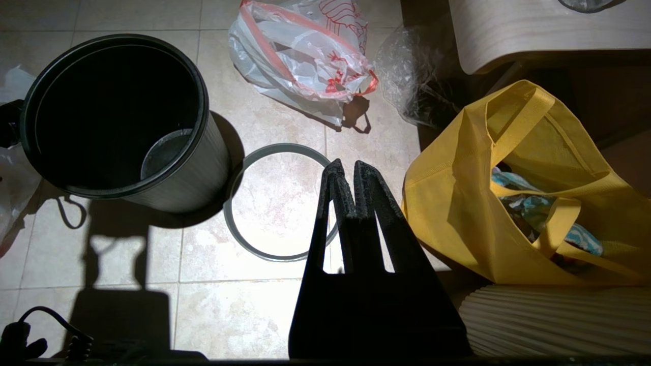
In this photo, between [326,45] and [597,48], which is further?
[326,45]

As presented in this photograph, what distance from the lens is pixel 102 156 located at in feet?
1.897

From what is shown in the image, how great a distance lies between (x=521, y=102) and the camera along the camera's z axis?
0.397m

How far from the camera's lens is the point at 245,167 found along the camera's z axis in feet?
2.352

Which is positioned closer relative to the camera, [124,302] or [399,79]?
[124,302]

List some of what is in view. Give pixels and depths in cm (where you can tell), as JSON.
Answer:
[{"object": "yellow bag", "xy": [513, 183]}, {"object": "limp new bag", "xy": [299, 55], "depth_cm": 66.8}, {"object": "black bin", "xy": [115, 111], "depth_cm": 58.0}]

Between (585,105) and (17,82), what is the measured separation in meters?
1.189

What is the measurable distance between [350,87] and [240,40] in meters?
0.271

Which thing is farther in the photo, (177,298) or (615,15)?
(177,298)

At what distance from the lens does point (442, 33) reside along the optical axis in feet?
2.495

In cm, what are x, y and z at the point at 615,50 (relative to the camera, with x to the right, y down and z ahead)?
(31.4, -14.6, 34.7)

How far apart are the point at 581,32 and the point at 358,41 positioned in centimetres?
38.3

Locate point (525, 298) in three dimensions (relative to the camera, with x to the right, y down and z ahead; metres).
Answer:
(0.269, 0.151, 0.433)

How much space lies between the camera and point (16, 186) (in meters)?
0.643

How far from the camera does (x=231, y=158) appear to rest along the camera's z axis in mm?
723

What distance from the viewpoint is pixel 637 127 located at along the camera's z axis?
601mm

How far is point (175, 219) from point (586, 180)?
2.294ft

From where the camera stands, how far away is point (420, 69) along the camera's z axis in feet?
2.461
